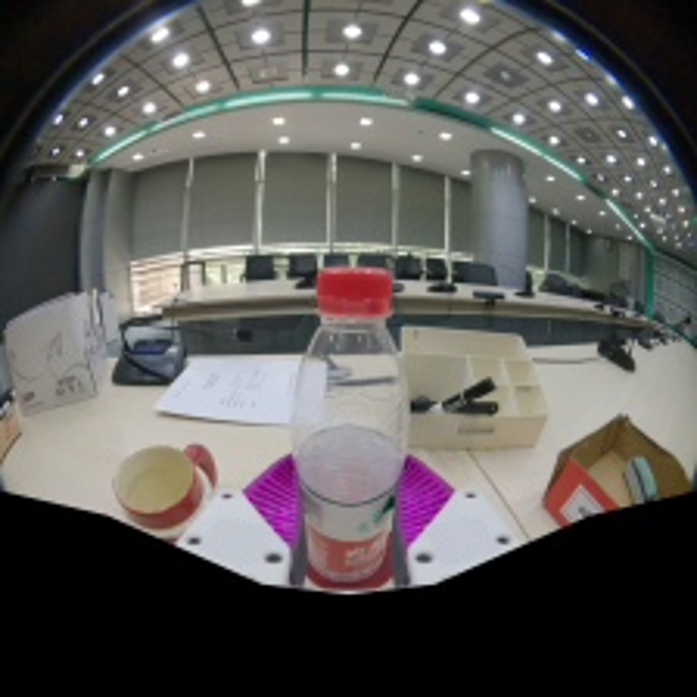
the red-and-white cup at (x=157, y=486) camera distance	13.6 cm.
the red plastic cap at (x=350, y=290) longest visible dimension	2.8 cm.
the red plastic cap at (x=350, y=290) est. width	1.8 cm.
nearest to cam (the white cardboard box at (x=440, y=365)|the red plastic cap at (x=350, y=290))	The red plastic cap.
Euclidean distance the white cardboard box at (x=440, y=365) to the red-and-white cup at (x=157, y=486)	37.7 cm.
